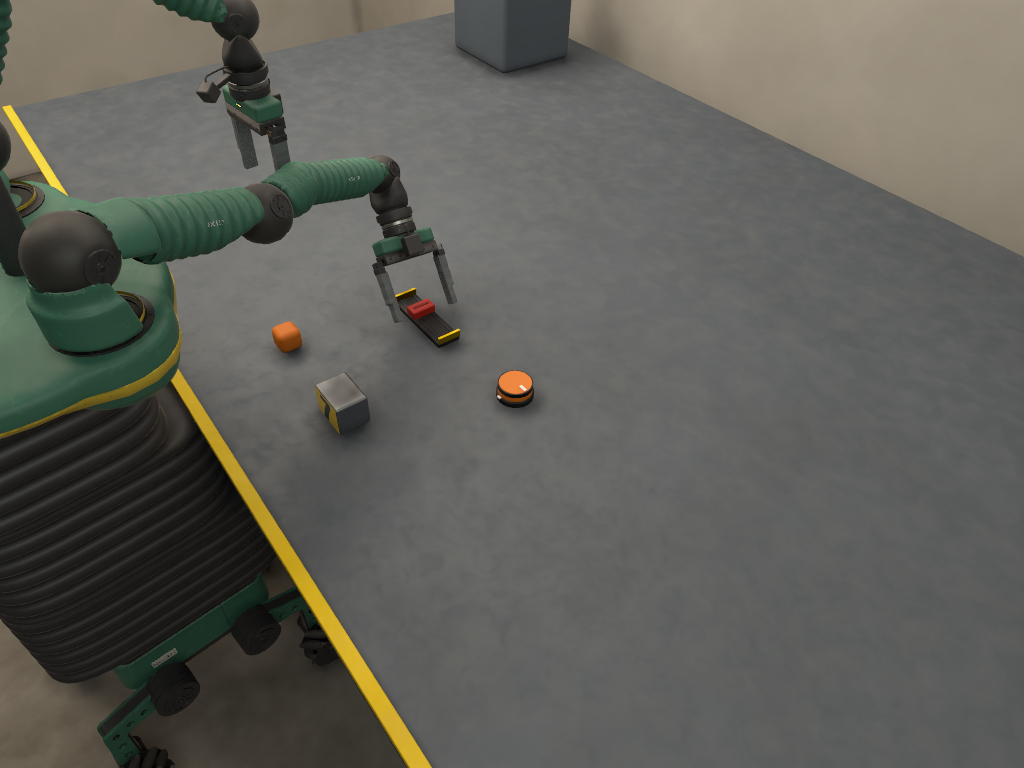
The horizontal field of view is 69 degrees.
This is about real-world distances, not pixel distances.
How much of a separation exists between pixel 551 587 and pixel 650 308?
0.683 metres

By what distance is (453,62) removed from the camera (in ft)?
7.956

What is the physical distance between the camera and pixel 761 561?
1.108 metres

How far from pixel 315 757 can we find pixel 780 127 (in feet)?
6.848

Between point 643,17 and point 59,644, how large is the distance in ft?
7.736

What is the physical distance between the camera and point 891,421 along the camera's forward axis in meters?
1.323

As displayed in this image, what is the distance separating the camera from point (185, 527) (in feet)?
4.505

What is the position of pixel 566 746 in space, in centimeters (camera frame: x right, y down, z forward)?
(6.6, 44.1, 91.1)

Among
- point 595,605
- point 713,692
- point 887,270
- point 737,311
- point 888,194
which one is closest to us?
point 713,692

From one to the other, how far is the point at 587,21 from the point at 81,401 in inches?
90.83

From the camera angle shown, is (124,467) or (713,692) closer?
(713,692)

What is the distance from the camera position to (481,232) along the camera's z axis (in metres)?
1.717

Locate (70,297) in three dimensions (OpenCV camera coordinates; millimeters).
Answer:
(-527, -103, 895)

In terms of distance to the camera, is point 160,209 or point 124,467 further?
point 124,467

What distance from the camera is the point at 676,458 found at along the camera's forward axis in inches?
49.08

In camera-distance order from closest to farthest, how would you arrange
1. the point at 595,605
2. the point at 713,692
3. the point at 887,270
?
the point at 713,692, the point at 595,605, the point at 887,270

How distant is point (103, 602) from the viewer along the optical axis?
1.355 metres

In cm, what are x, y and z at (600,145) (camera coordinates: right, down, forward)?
(24.1, -64.9, 204.2)

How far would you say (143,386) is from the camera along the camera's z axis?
3.249 ft

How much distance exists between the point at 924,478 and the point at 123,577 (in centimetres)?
138.6

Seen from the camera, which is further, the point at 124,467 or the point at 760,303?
the point at 760,303

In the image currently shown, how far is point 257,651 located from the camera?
164.2 cm

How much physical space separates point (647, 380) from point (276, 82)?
159.6 centimetres
